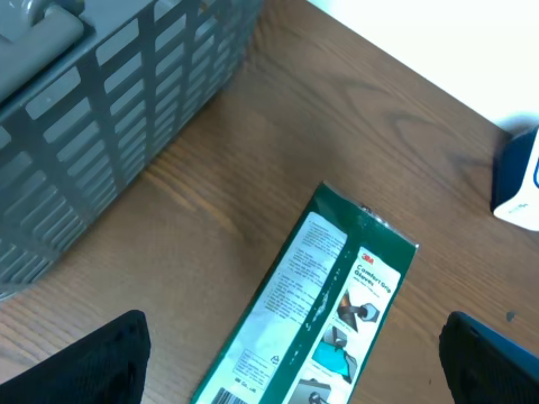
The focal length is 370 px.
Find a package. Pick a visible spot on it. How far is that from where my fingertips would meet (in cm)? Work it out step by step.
Where the fingertips would meet: pixel (288, 331), depth ≈ 9.5 cm
Package: pixel (293, 357), depth ≈ 35.3 cm
Ahead = object depth − fingertip depth = 35.3 − 9.5 = 25.8 cm
Right of the fingertips ≈ 0.2 cm
Down from the fingertips ≈ 11.7 cm
Distance = √(ahead² + right² + down²) = √(25.8² + 0.2² + 11.7²) = 28.3 cm
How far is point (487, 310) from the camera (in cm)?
45.0
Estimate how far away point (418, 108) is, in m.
0.523
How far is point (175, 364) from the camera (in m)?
0.337
